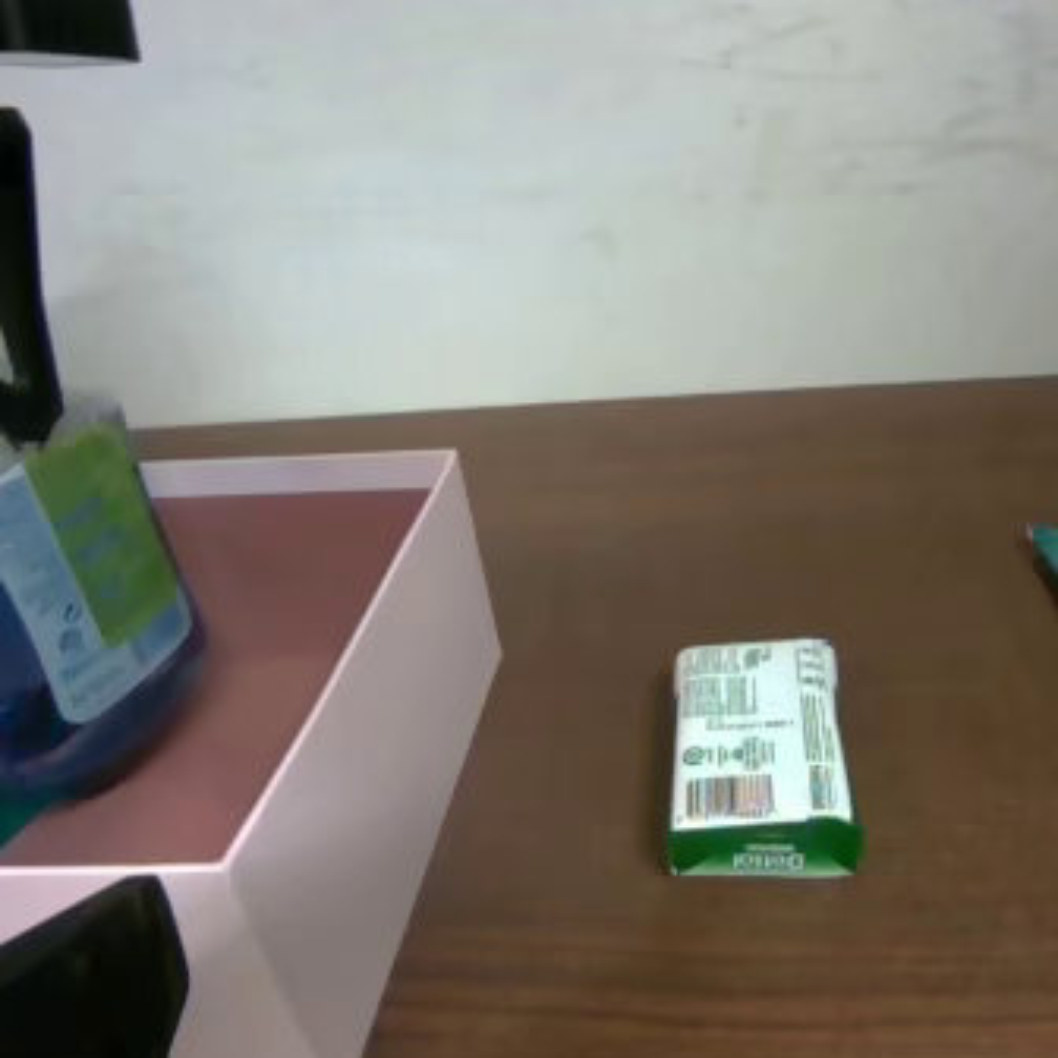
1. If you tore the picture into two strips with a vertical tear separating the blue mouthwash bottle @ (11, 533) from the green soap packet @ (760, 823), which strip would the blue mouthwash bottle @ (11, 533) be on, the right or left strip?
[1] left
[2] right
[1]
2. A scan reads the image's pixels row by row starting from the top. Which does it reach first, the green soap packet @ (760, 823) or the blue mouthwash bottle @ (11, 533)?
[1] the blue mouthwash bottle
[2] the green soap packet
[1]
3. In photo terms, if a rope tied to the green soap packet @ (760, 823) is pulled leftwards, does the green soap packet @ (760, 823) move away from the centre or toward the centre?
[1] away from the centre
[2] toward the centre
[2]
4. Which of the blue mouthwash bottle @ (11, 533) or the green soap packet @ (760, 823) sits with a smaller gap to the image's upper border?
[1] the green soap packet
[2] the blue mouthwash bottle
[2]
